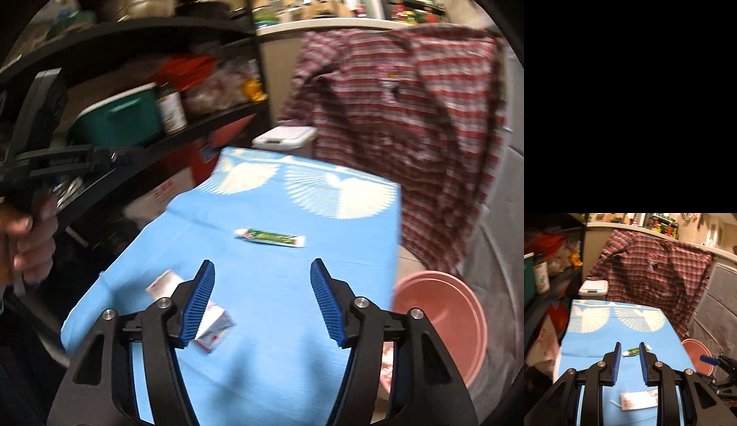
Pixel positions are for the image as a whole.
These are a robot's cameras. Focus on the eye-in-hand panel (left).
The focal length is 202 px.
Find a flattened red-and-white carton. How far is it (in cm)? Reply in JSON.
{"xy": [215, 327], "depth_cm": 18.4}
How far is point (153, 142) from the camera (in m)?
0.467
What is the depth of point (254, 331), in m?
0.206
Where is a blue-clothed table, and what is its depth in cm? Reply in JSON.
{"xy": [262, 203], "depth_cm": 42.3}
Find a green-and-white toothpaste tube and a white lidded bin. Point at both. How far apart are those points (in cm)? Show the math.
Green-and-white toothpaste tube: pixel (270, 236), depth ≈ 33.7 cm
White lidded bin: pixel (285, 136), depth ≈ 70.1 cm
Offset in the image plane ≈ 33.4 cm
Depth offset = 70.1 - 33.7 = 36.4 cm
Straight-line distance = sqrt(offset in the image plane^2 + depth offset^2) = sqrt(33.4^2 + 36.4^2) = 49.4 cm
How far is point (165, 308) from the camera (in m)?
0.066
